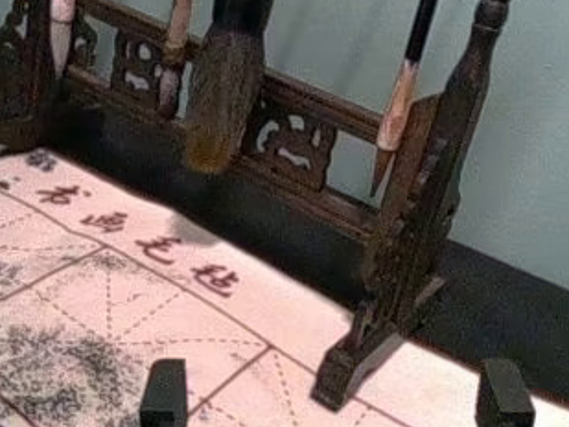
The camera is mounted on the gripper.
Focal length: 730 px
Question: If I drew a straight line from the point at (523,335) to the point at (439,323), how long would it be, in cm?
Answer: Roughly 4.4 cm.

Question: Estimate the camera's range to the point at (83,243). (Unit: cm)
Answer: That's 36.6 cm.

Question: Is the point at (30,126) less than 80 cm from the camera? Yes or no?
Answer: yes

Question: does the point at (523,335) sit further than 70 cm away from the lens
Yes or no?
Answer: no

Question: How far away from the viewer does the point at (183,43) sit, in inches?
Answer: Roughly 13.5 in.

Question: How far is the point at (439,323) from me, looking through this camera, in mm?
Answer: I'd say 368 mm.

